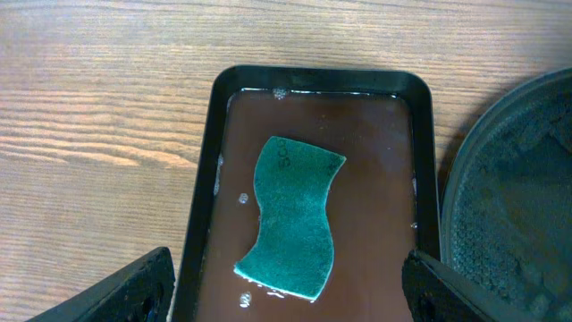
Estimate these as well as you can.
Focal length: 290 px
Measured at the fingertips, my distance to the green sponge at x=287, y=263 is 12.8 cm.
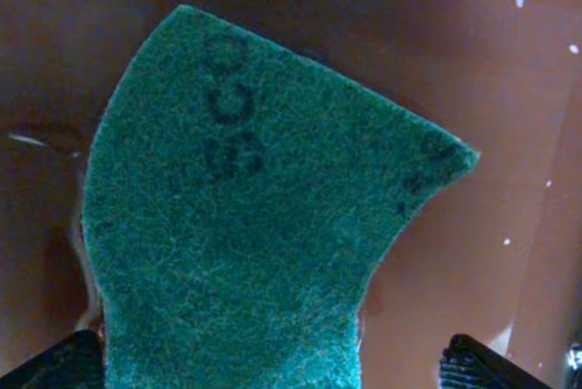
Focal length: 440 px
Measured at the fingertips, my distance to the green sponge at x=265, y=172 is 4.1 cm.
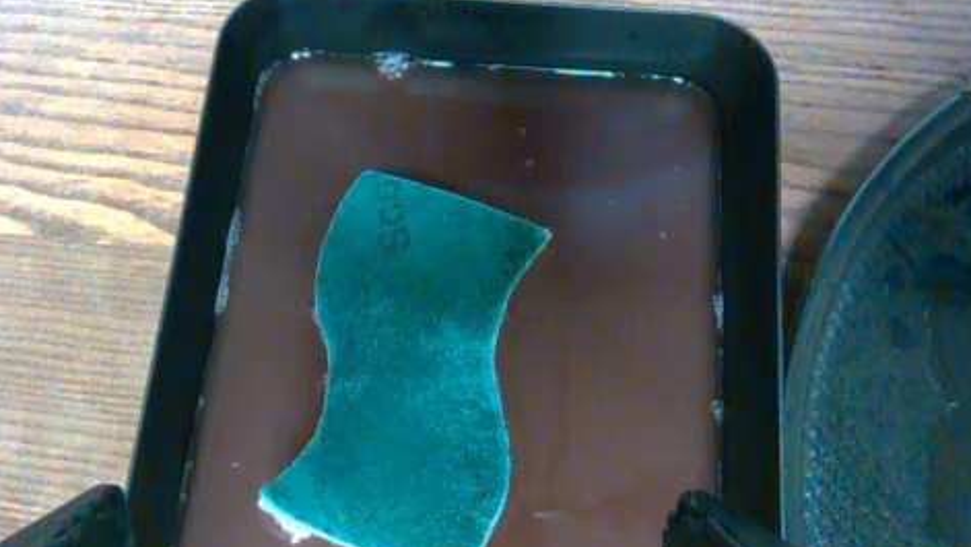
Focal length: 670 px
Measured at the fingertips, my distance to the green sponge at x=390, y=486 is 10.8 cm.
